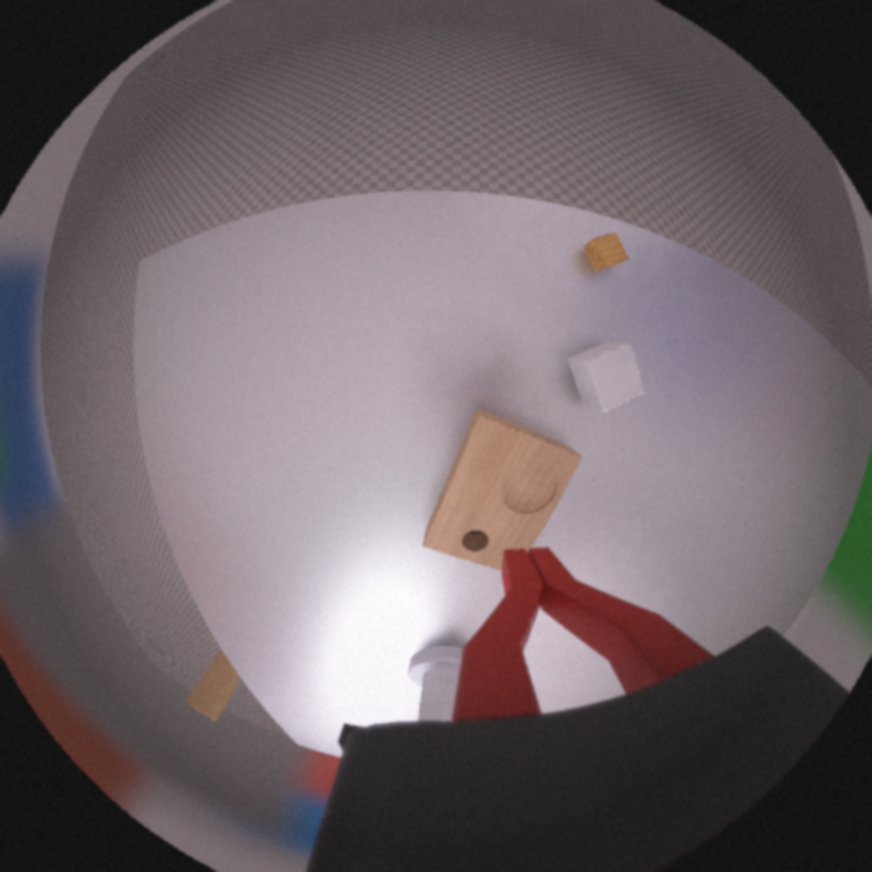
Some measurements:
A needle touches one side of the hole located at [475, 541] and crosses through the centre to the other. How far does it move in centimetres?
2.0
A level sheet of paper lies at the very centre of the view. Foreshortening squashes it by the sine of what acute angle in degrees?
75
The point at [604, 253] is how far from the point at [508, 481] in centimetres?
17.7
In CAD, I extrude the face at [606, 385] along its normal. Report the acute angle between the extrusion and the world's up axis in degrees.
1
